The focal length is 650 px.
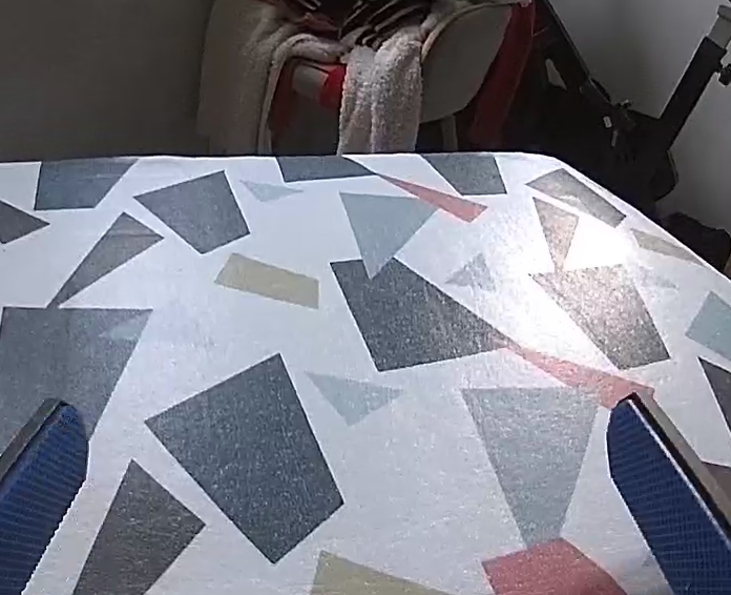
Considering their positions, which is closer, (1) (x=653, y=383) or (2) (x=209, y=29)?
(1) (x=653, y=383)

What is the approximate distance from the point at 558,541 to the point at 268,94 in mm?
1111

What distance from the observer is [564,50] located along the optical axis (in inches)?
58.01

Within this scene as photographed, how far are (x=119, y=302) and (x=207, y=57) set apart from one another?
3.447 ft

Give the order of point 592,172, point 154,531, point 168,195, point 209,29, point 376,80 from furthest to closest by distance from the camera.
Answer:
point 592,172 → point 209,29 → point 376,80 → point 168,195 → point 154,531

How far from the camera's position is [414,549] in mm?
345

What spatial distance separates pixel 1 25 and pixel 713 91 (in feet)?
5.360

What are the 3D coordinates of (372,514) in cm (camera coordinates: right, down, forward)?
(0.5, 12.6, 36.1)

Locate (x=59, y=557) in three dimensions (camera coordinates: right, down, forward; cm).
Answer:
(-16.0, 14.4, 29.8)

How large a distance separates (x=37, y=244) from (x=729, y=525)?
1.847ft

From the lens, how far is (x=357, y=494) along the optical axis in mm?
372

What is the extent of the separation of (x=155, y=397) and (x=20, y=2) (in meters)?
1.011

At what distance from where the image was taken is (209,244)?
565mm

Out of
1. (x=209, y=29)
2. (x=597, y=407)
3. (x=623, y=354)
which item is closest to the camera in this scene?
(x=597, y=407)

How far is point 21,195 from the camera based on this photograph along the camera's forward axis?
1.897ft

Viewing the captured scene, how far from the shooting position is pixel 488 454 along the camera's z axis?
40.9cm

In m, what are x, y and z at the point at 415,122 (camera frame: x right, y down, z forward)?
(0.091, -0.313, 1.131)

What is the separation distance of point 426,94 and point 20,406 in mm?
967

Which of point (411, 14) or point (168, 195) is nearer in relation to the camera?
point (168, 195)

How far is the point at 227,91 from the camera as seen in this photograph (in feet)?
4.412

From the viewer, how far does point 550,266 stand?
0.611 metres

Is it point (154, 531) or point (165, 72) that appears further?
point (165, 72)

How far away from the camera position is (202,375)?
432 millimetres
